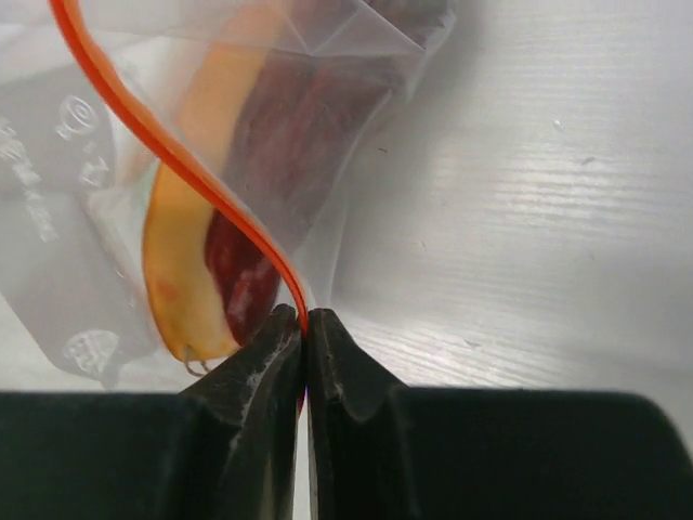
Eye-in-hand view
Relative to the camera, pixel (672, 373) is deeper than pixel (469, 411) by 18.8 cm.
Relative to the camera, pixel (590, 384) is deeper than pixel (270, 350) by 13.6 cm.
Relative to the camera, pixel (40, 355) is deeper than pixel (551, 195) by 22.1 cm.
